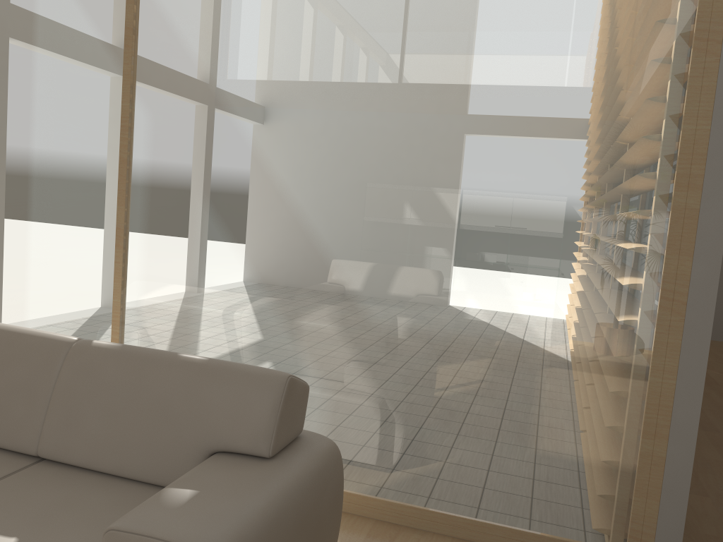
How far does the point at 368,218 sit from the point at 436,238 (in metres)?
0.32

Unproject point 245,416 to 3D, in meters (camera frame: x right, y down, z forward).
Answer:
(-0.39, 0.49, 2.09)

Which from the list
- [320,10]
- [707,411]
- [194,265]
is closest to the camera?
[320,10]

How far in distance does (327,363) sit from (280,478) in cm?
99

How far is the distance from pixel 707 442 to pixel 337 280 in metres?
3.18

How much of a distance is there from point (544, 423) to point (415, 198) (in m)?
1.11

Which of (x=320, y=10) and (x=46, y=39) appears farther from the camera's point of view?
(x=46, y=39)

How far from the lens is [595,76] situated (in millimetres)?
2501

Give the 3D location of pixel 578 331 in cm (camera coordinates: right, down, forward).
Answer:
(90, 25, 259)

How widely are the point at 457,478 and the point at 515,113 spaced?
1605 mm

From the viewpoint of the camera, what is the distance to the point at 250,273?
3014mm

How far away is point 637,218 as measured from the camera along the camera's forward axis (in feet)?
8.18

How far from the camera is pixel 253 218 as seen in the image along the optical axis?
9.80 ft

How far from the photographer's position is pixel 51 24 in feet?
10.8

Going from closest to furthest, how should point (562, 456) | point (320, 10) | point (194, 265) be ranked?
1. point (562, 456)
2. point (320, 10)
3. point (194, 265)

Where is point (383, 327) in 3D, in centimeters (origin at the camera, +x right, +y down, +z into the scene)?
(10, 25, 283)

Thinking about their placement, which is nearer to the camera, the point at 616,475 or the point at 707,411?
the point at 616,475

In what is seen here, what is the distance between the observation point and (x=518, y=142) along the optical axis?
2606 mm

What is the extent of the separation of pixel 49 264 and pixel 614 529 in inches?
120

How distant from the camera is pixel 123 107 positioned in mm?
3153

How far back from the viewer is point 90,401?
2.25m

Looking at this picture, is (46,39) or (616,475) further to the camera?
(46,39)

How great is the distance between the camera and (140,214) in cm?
317
